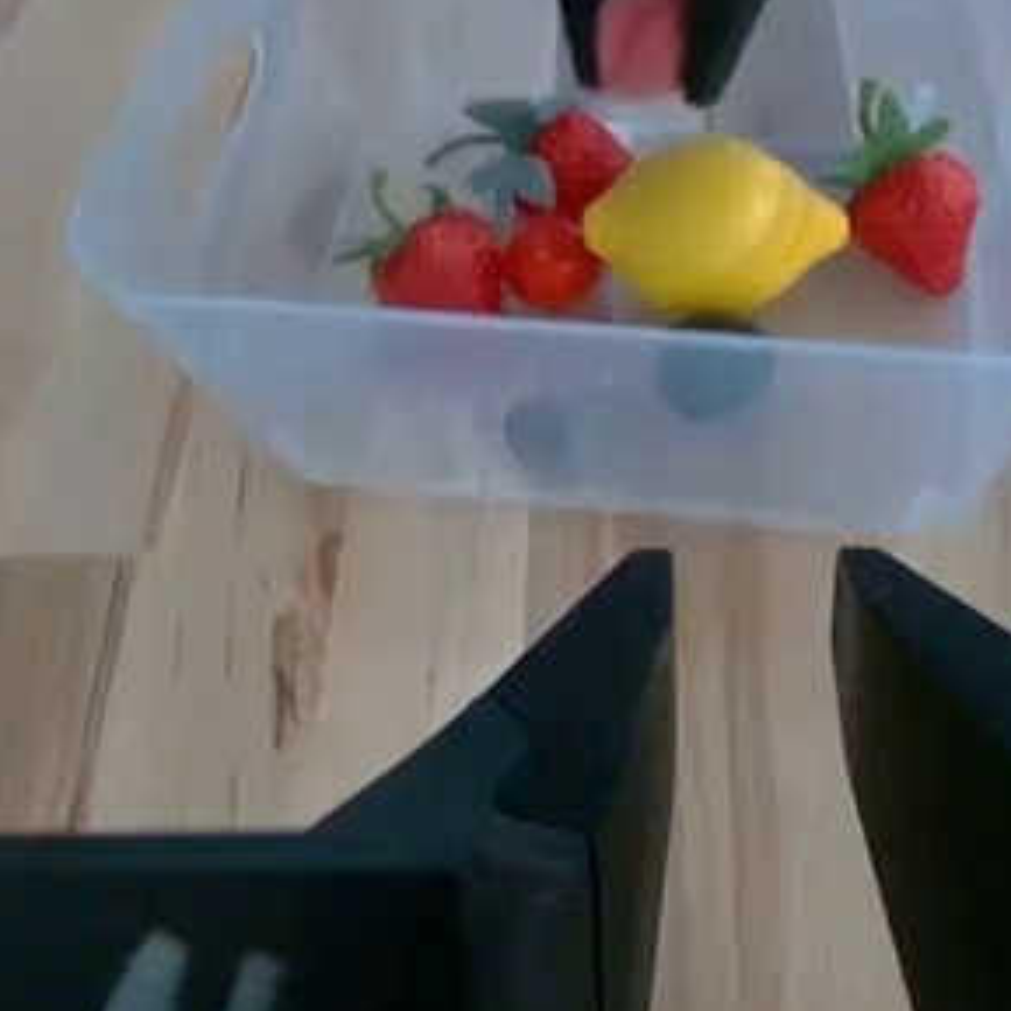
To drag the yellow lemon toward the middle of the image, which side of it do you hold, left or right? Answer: left
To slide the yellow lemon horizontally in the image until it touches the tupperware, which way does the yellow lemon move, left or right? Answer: left
